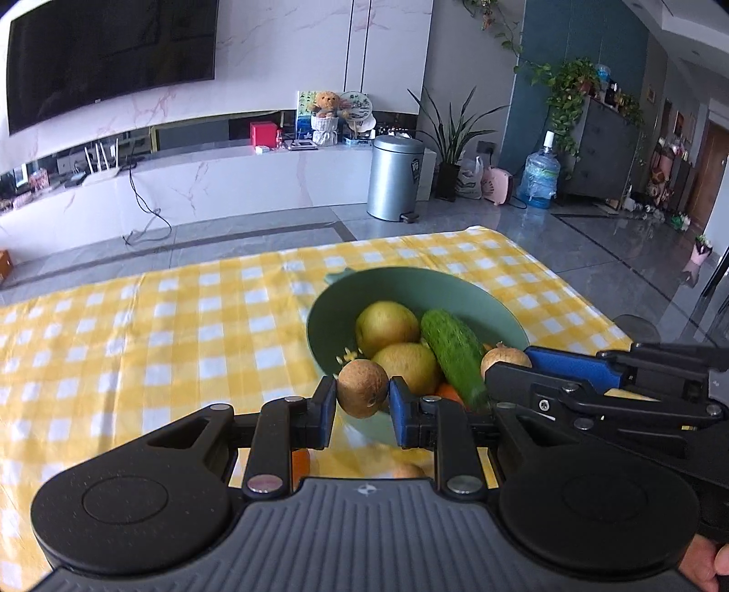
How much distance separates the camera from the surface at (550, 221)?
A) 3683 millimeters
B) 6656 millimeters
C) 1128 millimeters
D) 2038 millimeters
D
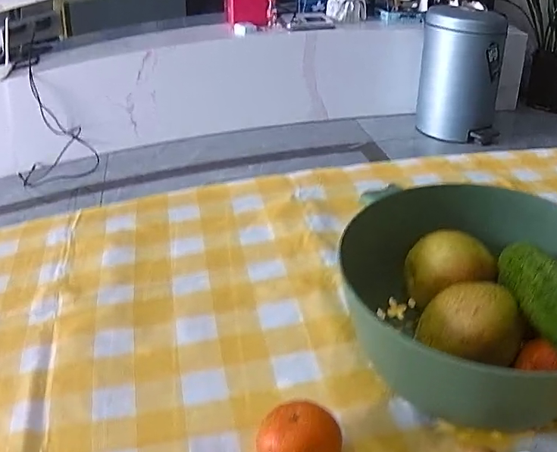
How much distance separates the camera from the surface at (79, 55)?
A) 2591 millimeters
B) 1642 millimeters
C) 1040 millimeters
B
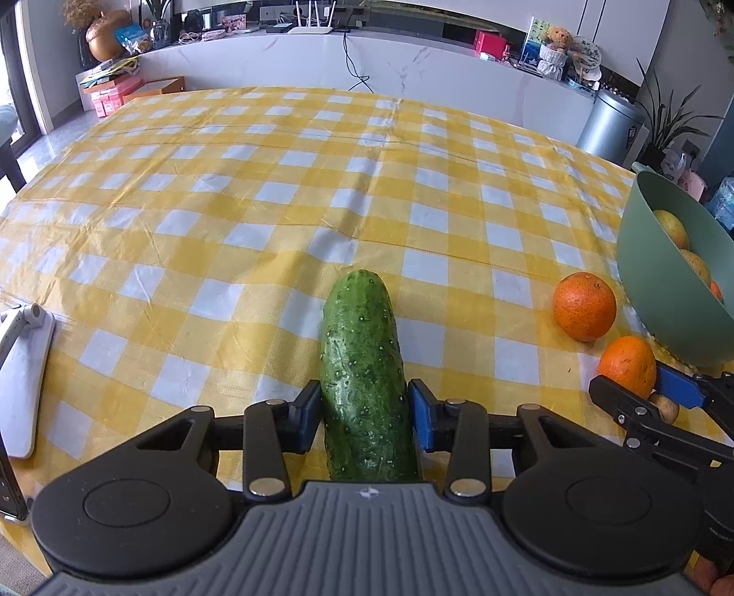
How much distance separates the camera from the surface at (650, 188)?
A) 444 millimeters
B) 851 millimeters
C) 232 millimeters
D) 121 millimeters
C
